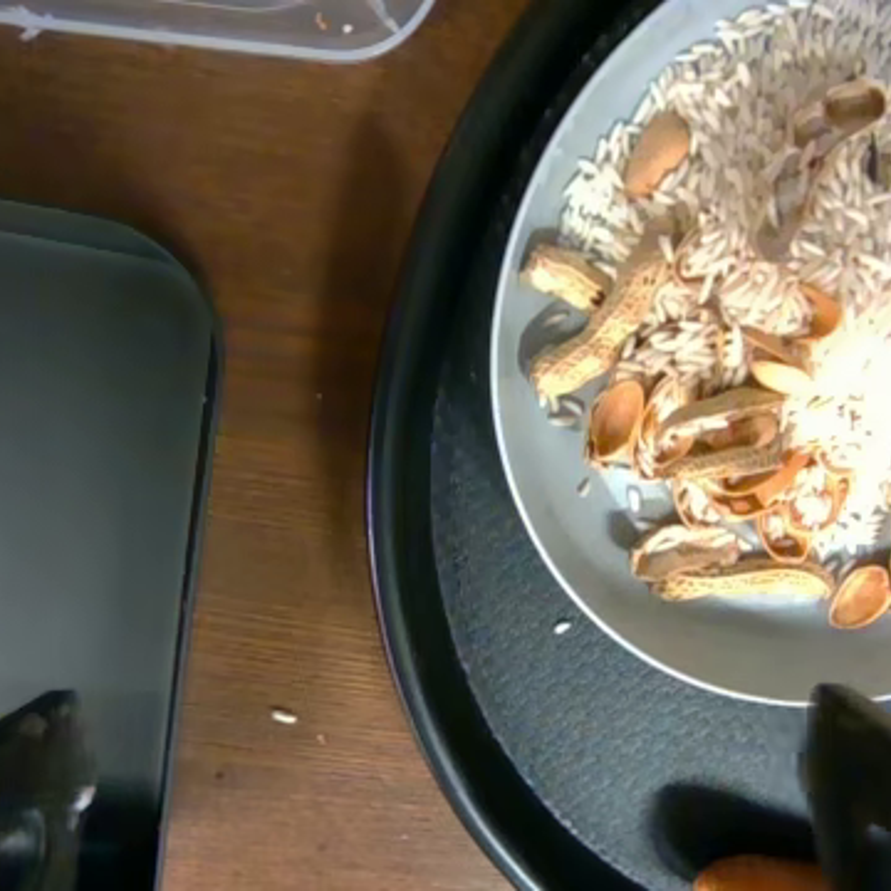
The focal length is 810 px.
Which edge of the photo, left or right, is the round black tray at <617, 775> farther from?
left

To centre the round black tray at <617, 775> in a zoomed-in view, which direction should the view window pan, right or left?
right

